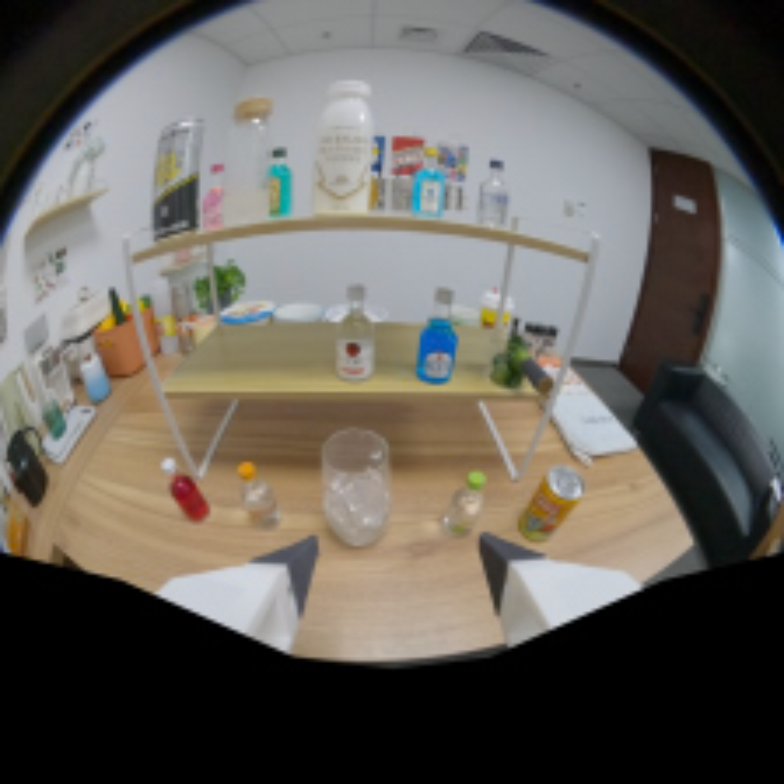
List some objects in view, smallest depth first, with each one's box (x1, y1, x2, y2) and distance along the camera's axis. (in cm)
1. yellow beverage can: [518, 466, 584, 542], 28.6 cm
2. small teal bottle: [270, 147, 294, 217], 28.9 cm
3. clear liquor bottle: [336, 284, 374, 382], 29.3 cm
4. small teal bottle: [413, 147, 444, 217], 29.5 cm
5. small bottle with orange cap: [238, 462, 280, 528], 30.2 cm
6. small red bottle: [161, 458, 210, 522], 30.3 cm
7. small bottle with green cap: [441, 472, 486, 536], 30.8 cm
8. small teal bottle: [416, 287, 458, 385], 31.0 cm
9. clear liquor bottle: [476, 161, 508, 228], 31.2 cm
10. clear glass cup: [322, 427, 392, 546], 31.9 cm
11. two-tier wooden shelf rack: [122, 214, 598, 480], 35.3 cm

